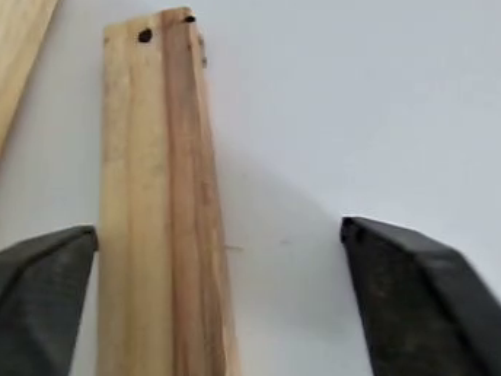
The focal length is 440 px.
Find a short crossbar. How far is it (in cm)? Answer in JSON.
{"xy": [163, 280], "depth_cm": 9.4}
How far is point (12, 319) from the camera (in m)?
0.07
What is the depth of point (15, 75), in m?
0.13
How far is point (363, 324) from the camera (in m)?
0.08
